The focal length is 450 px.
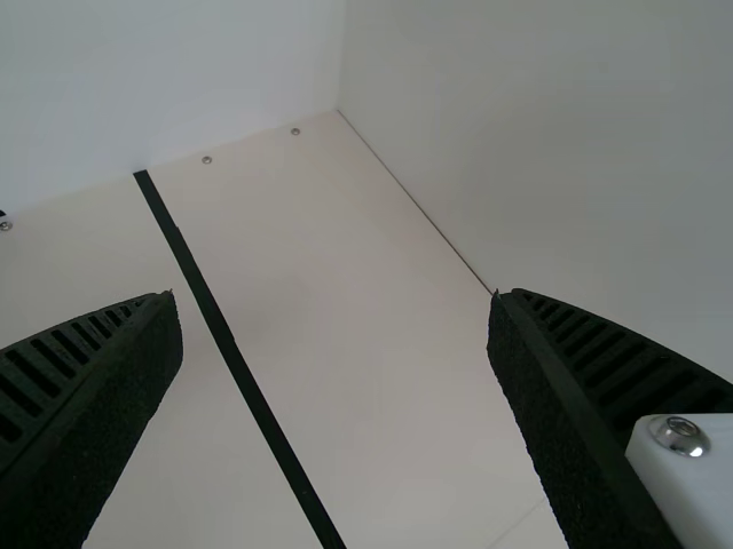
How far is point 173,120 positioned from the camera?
1.927ft

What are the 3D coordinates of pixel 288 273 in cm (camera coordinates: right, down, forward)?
(-9.8, 0.0, 55.6)

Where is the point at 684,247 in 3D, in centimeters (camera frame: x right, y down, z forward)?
(24.6, -2.0, 34.5)

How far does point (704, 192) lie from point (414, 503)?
36.2cm

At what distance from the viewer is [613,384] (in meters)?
0.076

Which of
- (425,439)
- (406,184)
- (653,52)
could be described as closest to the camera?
(653,52)

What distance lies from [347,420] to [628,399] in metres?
0.423

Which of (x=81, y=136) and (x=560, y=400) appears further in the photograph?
(x=81, y=136)

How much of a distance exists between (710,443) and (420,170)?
568 millimetres

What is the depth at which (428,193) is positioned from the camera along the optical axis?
1.995ft

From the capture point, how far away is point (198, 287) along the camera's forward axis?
53.2cm

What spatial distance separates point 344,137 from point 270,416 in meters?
0.432

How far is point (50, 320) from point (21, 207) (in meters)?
0.176

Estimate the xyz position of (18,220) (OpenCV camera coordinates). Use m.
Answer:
(-0.433, -0.067, 0.553)

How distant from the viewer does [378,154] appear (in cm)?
67.7

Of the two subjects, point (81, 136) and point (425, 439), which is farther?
point (81, 136)

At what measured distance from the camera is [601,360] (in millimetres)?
82

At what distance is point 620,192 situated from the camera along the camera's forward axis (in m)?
0.372

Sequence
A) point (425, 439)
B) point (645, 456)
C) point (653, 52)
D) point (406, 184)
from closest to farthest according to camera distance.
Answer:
point (645, 456), point (653, 52), point (425, 439), point (406, 184)

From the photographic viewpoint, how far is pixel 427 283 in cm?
57.2

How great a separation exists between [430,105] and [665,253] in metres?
0.301

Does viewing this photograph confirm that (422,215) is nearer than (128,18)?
No

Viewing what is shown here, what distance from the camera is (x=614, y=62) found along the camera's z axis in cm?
33.2
